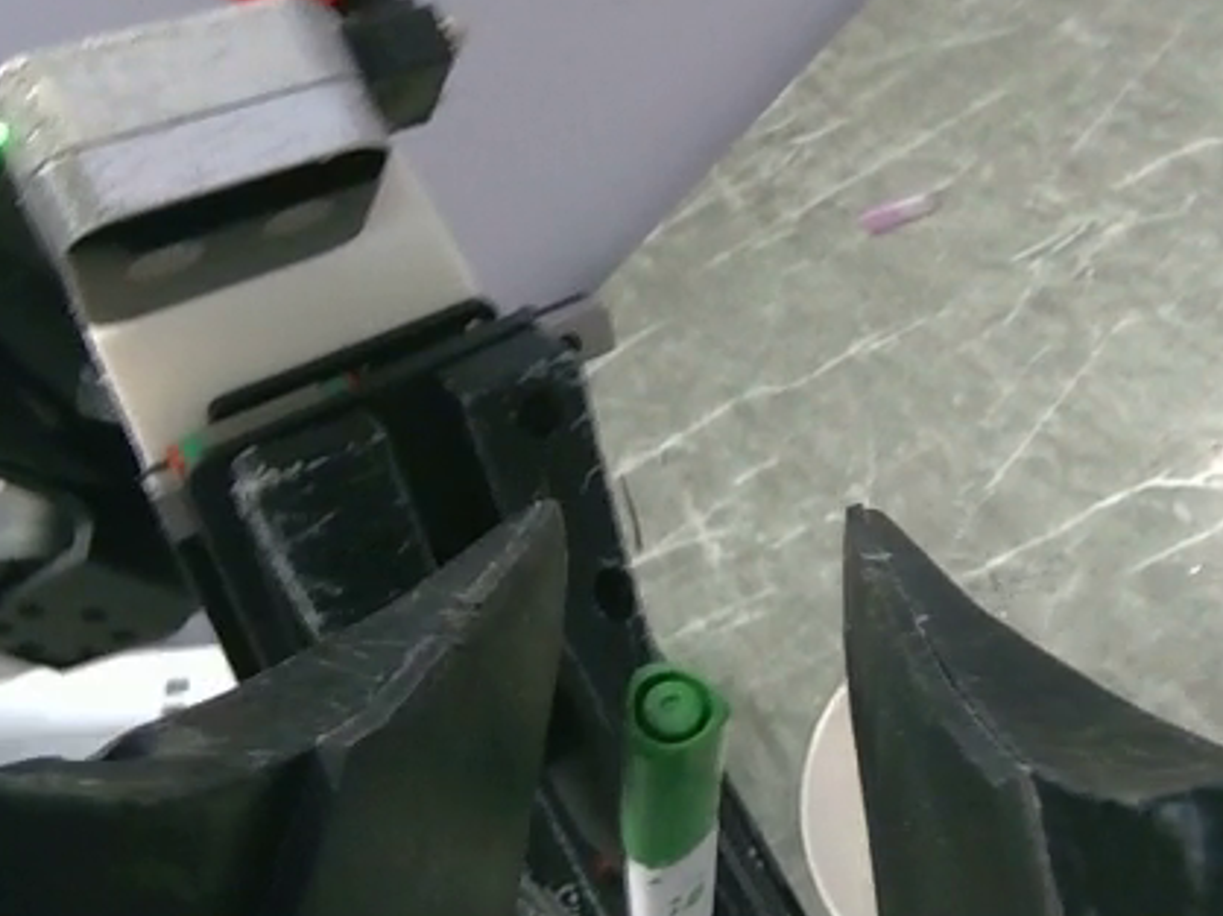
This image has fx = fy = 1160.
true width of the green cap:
1.2 centimetres
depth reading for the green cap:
13.4 centimetres
